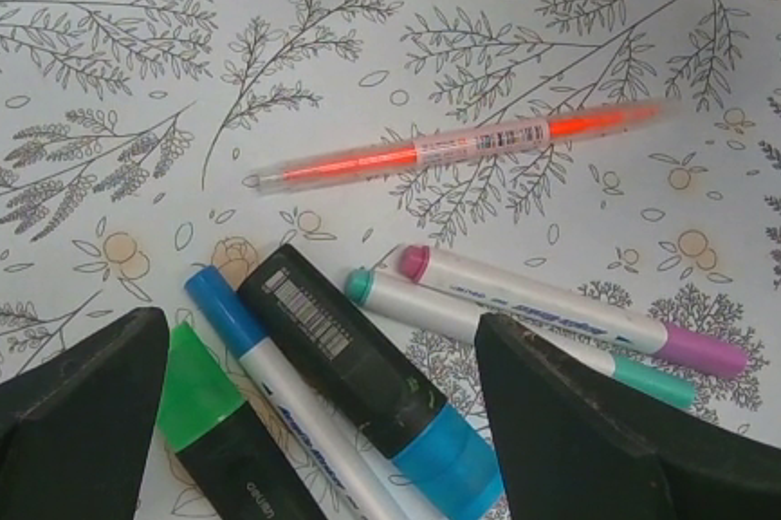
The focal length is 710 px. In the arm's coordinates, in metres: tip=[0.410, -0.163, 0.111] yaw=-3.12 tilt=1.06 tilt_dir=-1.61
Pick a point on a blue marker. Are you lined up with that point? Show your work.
Blue marker: at (271, 371)
Spot straight below the gripper: (296, 342)
Offset right in the image ≈ -0.008 m
Offset up in the image ≈ -0.009 m
Image right, in the arm's axes = (cos(yaw), sin(yaw)) = (cos(-3.12), sin(-3.12)) = (-1.000, -0.022)
Image up, in the arm's axes = (-sin(yaw), cos(yaw)) = (0.022, -1.000)
Move = offset right · image right + offset up · image up = -0.008 · (-1.000, -0.022) + (-0.009) · (0.022, -1.000) = (0.008, 0.009) m
New position = tip + move = (0.410, -0.163) + (0.008, 0.009) = (0.418, -0.154) m
Length of the move = √(0.008² + 0.009²) = 0.012 m
Lined up (within 0.02 m)? 0.012 < 0.02, so yes
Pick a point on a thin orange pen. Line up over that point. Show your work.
Thin orange pen: at (531, 134)
Spot straight below the gripper: (296, 342)
Offset right in the image ≈ 0.080 m
Offset up in the image ≈ 0.071 m
Image right, in the arm's axes = (cos(yaw), sin(yaw)) = (cos(-3.12), sin(-3.12)) = (-1.000, -0.022)
Image up, in the arm's axes = (-sin(yaw), cos(yaw)) = (0.022, -1.000)
Move = offset right · image right + offset up · image up = 0.080 · (-1.000, -0.022) + 0.071 · (0.022, -1.000) = (-0.078, -0.073) m
New position = tip + move = (0.410, -0.163) + (-0.078, -0.073) = (0.332, -0.236) m
Length of the move = √((-0.078)² + (-0.073)²) = 0.107 m
Lined up already (within 0.02 m)? 0.107 ≥ 0.02, so no
